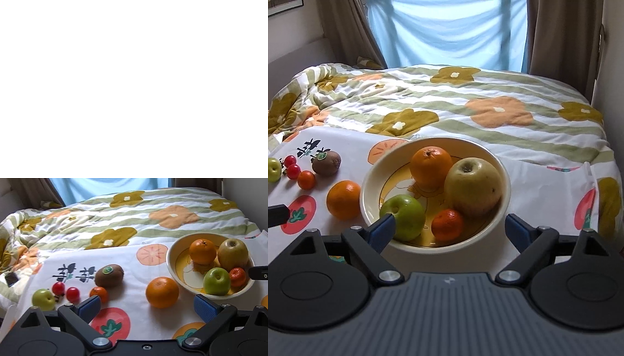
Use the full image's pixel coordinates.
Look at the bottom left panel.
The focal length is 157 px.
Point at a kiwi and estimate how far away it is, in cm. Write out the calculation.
Position in the image: (109, 275)
Opposite edges: (95, 272), (122, 279)
Apparent size = sqrt((122 - 95)^2 + (279 - 272)^2) = 28 px
Real size ≈ 5.8 cm
Distance = focal length * real size / apparent size = 157 * 5.8 / 28 = 32.5 cm
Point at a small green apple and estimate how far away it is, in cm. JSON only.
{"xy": [43, 299], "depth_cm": 26.0}
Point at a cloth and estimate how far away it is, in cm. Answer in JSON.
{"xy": [141, 325], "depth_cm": 25.4}
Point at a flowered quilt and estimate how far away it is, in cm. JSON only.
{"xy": [128, 221], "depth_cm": 86.7}
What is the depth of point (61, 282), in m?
0.320
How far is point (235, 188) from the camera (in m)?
1.065
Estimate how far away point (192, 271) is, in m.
0.326
